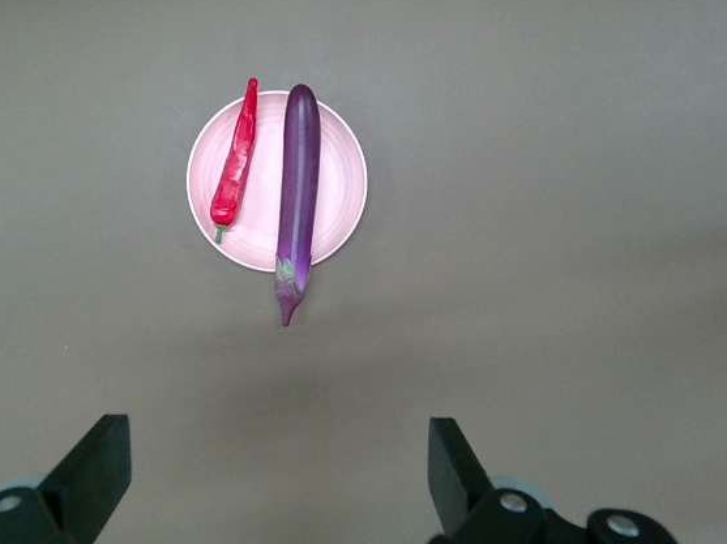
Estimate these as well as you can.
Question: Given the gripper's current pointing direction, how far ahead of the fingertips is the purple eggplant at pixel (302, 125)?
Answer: 14.1 in.

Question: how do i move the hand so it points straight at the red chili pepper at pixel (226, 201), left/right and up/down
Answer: Left: 3.3 in, up: 2.6 in.

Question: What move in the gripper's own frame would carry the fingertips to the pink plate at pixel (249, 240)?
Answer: Left: 2.5 in, up: 0.8 in, forward: 16.3 in.

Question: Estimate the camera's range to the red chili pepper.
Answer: 21.5 in.

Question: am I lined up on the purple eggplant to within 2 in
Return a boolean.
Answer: False

